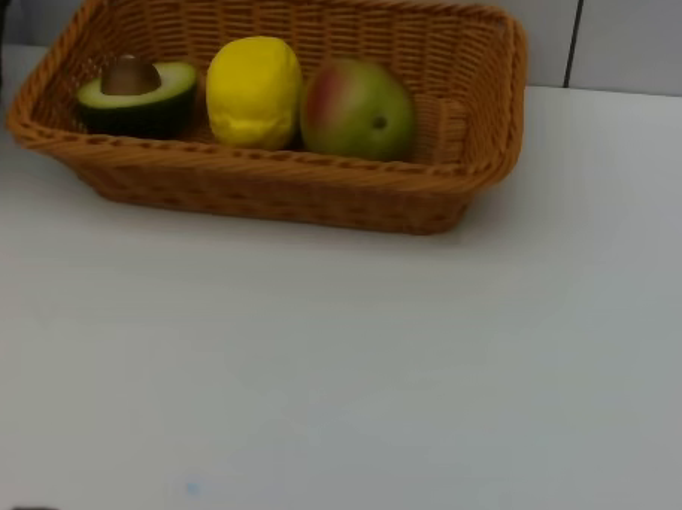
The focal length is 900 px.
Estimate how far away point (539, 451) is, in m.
0.425
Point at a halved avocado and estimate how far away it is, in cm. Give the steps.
Position in the image: (158, 114)
Opposite edges: (78, 101), (194, 101)
Size in pixels = 194 - 78 = 116 px
True size: about 6.8 cm
Depth = focal length * true size / size in pixels = 900 * 6.8 / 116 = 52.8 cm
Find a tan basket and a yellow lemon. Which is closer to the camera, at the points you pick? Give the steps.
Tan basket: pixel (457, 55), depth: about 60.4 cm
Yellow lemon: pixel (255, 81), depth: about 51.5 cm
Depths: 51.5 < 60.4
Closer to the camera: yellow lemon
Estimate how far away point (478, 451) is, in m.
0.424
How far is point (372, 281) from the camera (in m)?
0.507
